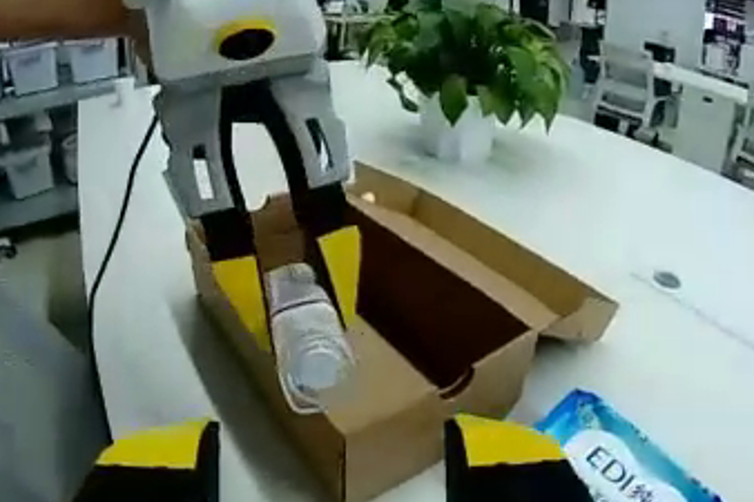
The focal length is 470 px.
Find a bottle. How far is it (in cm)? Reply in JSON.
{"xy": [311, 329], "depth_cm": 17.3}
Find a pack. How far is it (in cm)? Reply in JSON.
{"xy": [636, 500], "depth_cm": 20.3}
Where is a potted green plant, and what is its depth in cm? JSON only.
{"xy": [465, 70], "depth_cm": 70.8}
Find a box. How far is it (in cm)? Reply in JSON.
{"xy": [384, 362], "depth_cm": 38.4}
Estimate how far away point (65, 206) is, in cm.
224.3
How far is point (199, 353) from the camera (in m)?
0.40
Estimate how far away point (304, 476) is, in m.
0.29
